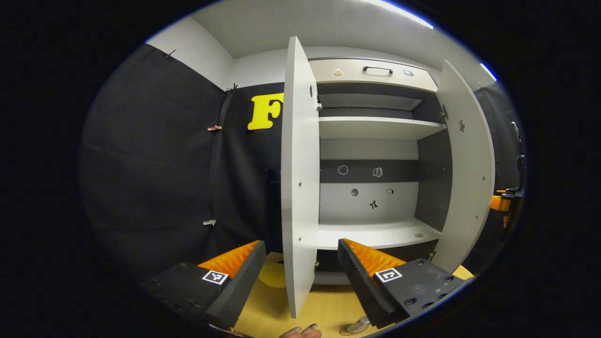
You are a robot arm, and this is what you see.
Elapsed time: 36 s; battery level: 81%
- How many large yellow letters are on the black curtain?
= There is one large yellow letter on the black curtain.
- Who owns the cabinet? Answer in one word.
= Unknown
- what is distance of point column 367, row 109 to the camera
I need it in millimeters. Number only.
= 645
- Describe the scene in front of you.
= A pale cabinet stands with both of its doors open, showing shelves inside and a drawer with a handle at the top. Black fabric hangs around it, with a yellow letter on the left side. Two gripper fingers with orange parts and square markers reach in from the bottom.
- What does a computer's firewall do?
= It filters network traffic.
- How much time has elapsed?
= 36 seconds
